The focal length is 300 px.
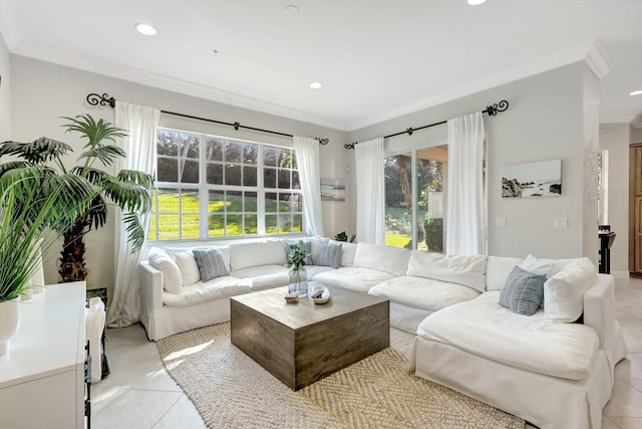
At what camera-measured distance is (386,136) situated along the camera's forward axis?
4.79 meters

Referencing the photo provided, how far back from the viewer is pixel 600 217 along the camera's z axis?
207 inches

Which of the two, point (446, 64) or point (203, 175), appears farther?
point (203, 175)

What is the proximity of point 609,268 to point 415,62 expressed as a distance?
446cm

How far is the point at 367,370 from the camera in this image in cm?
221

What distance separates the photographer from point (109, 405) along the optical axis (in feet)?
6.11

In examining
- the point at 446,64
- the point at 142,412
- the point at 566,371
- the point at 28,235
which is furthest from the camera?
the point at 446,64

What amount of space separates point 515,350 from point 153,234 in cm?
372

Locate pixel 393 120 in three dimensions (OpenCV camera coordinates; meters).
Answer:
(1.16, -1.50, 4.71)

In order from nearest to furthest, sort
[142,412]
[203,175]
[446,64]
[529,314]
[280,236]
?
[142,412], [529,314], [446,64], [203,175], [280,236]

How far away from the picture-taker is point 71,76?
3.05m

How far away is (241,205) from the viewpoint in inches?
171

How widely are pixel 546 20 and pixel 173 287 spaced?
4098mm

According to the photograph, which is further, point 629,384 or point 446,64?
point 446,64

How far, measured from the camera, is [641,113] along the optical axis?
4707 millimetres

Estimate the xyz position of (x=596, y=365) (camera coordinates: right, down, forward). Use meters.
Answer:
(1.59, 0.87, 1.71)

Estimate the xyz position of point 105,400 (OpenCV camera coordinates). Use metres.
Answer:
(-1.39, 1.20, 1.91)

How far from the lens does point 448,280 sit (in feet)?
10.1

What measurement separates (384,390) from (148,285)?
2.35 metres

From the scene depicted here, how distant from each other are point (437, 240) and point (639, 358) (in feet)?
7.30

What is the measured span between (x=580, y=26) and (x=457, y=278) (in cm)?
244

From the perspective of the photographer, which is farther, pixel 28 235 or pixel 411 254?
pixel 411 254

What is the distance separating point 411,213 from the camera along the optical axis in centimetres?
457
